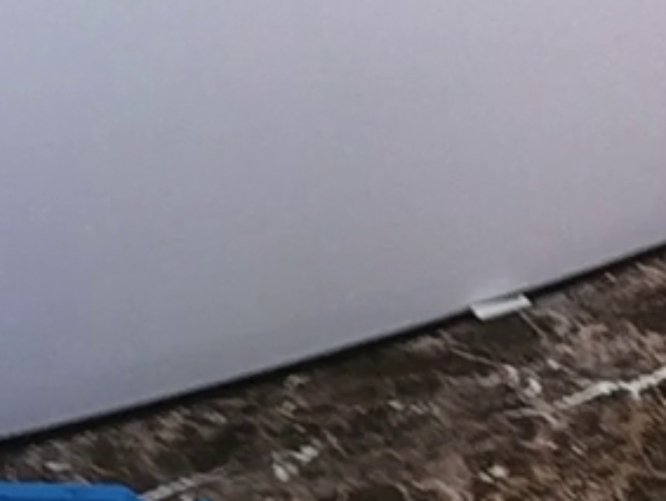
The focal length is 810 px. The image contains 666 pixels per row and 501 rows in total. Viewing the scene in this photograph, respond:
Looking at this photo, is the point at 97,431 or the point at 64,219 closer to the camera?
the point at 64,219

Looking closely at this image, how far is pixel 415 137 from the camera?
0.68 m

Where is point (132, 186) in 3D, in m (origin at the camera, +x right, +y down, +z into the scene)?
(-0.150, -0.047, 0.591)

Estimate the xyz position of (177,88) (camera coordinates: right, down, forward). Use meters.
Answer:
(-0.111, -0.116, 0.564)

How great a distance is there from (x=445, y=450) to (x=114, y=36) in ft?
1.37

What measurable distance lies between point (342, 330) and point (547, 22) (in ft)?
1.13

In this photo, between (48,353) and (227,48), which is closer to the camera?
(227,48)

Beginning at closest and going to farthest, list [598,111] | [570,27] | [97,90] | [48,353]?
[97,90] → [48,353] → [570,27] → [598,111]

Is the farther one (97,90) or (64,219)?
(64,219)

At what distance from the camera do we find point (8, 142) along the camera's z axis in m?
0.53

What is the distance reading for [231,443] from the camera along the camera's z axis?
0.66m

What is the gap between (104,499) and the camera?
471 millimetres

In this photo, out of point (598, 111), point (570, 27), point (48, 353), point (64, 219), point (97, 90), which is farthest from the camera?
point (598, 111)

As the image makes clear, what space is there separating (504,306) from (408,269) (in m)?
0.13

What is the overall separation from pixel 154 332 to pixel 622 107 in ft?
1.67

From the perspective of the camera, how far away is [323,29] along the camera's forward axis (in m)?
0.59

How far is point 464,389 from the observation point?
28.11 inches

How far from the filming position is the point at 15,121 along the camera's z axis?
52.1 cm

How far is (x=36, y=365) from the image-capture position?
64.0 cm

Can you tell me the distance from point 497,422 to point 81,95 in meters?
0.43

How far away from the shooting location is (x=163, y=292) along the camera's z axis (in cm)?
65.8

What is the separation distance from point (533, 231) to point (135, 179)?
0.42 metres

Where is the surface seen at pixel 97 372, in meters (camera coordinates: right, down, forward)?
(-0.202, 0.107, 0.673)
